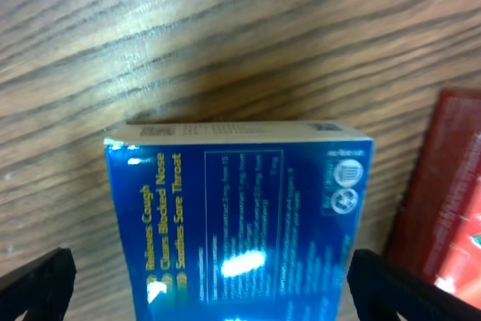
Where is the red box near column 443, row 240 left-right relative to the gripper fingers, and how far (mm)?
90mm right
